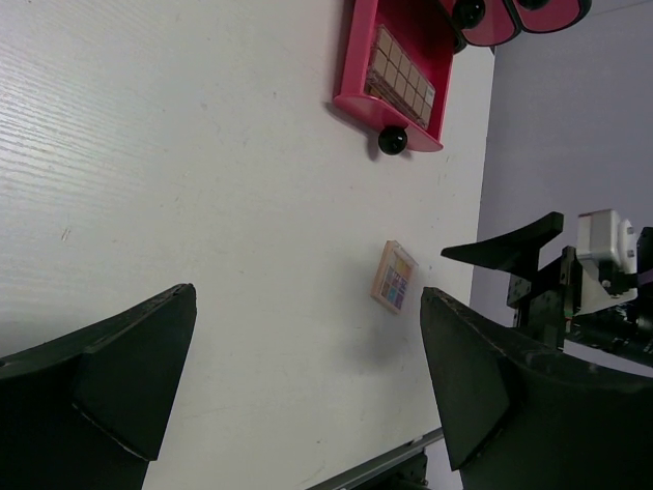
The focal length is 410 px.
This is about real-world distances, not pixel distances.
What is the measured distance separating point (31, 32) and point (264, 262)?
0.657 feet

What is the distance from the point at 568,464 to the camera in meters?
0.06

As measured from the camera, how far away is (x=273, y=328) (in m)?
0.34

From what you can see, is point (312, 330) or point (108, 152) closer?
point (108, 152)

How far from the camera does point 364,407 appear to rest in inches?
18.00

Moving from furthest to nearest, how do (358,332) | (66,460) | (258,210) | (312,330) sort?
(358,332), (312,330), (258,210), (66,460)

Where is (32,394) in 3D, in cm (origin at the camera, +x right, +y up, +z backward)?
(-4.9, -2.5, -6.6)

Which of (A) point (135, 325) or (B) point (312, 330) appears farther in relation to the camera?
(B) point (312, 330)

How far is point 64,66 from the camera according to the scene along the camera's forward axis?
0.21m

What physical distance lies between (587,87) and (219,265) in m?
0.72

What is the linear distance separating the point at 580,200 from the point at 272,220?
590mm

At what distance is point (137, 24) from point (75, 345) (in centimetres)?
22.1

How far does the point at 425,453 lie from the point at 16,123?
0.62 metres

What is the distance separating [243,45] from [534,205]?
61.3 cm

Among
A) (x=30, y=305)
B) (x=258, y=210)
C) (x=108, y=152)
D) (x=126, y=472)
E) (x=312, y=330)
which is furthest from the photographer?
(x=312, y=330)

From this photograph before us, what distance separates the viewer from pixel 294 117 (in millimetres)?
345

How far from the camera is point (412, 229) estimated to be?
1.721 feet

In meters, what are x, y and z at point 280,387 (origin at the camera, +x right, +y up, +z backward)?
(-0.040, -0.123, -0.349)

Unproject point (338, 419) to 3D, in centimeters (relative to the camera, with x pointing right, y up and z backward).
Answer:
(1.2, -18.0, -41.9)

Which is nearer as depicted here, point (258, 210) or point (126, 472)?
point (126, 472)

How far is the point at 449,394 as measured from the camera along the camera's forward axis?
0.11m

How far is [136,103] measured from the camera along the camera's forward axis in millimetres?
239

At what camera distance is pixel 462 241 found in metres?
0.67
